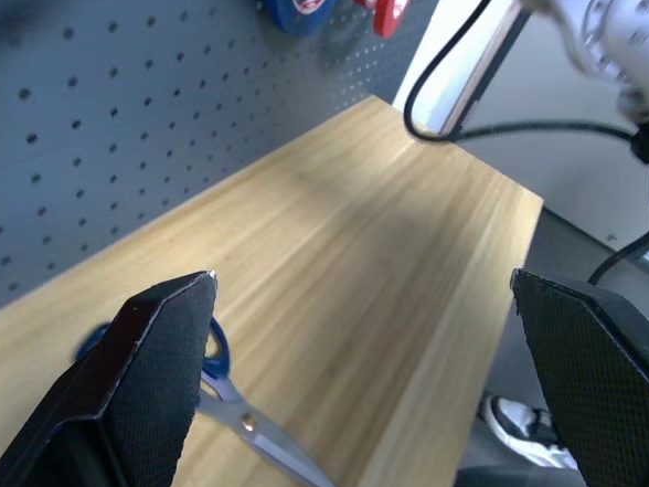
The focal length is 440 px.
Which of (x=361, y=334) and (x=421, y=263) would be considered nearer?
(x=361, y=334)

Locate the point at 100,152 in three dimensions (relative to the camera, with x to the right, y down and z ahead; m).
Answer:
(-0.139, -0.056, 0.266)

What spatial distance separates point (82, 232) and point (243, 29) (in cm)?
18.3

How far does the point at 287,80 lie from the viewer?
0.416 metres

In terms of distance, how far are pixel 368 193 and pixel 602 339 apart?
1.337 ft

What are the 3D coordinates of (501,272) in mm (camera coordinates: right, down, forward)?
(185, 30, 451)

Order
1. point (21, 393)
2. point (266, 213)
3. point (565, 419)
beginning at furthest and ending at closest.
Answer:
point (266, 213) → point (21, 393) → point (565, 419)

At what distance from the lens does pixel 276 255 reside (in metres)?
0.367

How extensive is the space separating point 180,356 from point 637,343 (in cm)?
7.7

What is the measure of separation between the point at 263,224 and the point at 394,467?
0.221 m

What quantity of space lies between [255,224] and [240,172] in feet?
0.239

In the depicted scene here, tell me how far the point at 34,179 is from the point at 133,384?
228 mm

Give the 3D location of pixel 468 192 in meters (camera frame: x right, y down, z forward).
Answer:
(0.182, -0.064, 0.547)

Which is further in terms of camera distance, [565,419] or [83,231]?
[83,231]

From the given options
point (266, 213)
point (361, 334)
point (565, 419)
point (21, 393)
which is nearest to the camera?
point (565, 419)

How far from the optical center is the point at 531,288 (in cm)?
9.8

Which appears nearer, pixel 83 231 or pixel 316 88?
pixel 83 231

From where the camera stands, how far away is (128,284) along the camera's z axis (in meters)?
0.307

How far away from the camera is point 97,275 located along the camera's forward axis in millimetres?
306

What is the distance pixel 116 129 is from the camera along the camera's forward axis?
0.264 meters

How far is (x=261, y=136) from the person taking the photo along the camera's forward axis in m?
0.429

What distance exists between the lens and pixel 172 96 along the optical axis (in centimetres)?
28.8

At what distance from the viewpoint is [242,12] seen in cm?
29.8
